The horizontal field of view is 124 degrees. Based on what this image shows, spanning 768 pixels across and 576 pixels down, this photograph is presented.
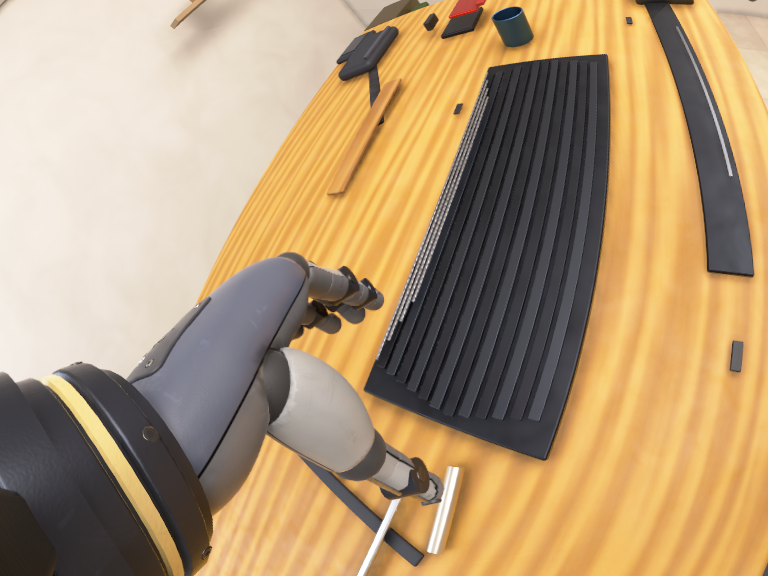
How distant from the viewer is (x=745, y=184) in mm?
233

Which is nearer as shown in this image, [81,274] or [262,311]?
[262,311]

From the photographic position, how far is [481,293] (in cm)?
36.7

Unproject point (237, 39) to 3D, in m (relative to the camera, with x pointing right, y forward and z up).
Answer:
(-0.868, 1.619, 1.472)

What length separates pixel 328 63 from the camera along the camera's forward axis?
7.048 feet

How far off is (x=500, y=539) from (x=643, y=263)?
0.30 meters

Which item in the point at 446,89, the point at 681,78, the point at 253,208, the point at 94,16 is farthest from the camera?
the point at 94,16

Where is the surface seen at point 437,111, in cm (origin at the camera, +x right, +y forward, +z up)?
(9.7, 58.2, 31.8)

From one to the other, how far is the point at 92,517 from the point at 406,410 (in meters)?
0.36

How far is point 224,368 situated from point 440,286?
335 millimetres

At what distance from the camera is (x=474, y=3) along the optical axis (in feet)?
2.04

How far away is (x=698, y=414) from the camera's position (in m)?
0.20

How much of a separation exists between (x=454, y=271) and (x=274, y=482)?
37.4cm

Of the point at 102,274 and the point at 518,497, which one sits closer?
the point at 518,497

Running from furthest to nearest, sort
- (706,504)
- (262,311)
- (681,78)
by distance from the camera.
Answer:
(681,78), (706,504), (262,311)

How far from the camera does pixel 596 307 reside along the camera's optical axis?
303 millimetres

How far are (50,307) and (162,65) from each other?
1.33 meters

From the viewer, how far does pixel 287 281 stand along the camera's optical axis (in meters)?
0.12

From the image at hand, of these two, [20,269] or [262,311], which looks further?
[20,269]

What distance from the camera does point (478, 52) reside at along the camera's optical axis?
1.982 feet

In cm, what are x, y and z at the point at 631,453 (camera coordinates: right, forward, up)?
(21.1, 22.8, -14.1)

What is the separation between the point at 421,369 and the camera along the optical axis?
1.197 ft

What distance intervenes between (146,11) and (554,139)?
209.8cm
